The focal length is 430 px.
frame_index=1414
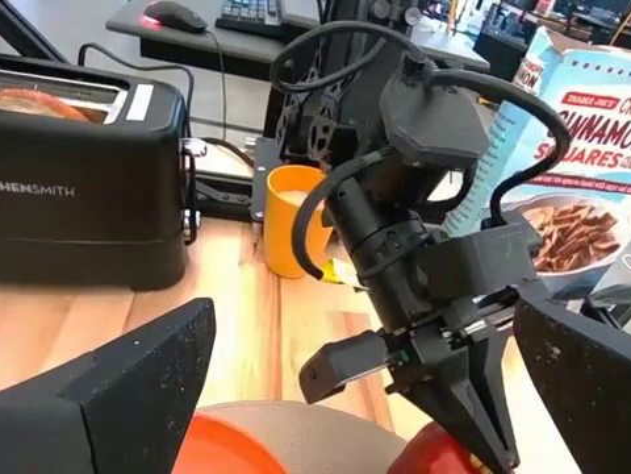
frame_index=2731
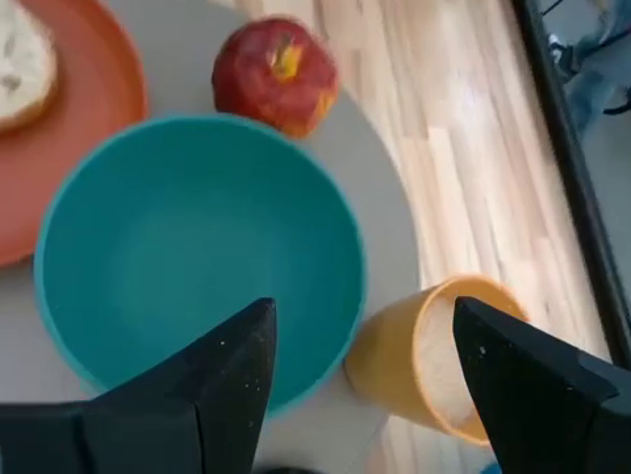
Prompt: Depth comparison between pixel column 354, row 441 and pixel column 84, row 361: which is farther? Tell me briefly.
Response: Pixel column 354, row 441 lies farther out.

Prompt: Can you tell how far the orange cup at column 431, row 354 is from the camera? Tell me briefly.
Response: Roughly 215 mm.

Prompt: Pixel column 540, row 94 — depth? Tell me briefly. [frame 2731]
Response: Roughly 438 mm.

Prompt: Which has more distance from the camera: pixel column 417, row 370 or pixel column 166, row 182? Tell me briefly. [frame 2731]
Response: The farther one is pixel column 166, row 182.

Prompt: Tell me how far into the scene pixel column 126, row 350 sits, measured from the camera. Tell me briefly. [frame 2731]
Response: Close to 214 mm.

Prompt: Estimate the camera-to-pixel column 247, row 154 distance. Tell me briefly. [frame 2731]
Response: Close to 228 mm.

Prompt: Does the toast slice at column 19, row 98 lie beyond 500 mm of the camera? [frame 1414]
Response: No.

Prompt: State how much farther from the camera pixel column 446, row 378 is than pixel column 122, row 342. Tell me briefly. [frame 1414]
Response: Roughly 154 mm.

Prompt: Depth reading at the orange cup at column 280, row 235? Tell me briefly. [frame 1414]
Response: 424 mm from the camera.

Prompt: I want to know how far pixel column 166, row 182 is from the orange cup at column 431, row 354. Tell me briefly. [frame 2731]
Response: Straight line: 165 mm.

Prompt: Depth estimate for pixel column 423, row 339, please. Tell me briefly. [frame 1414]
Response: I'd estimate 238 mm.

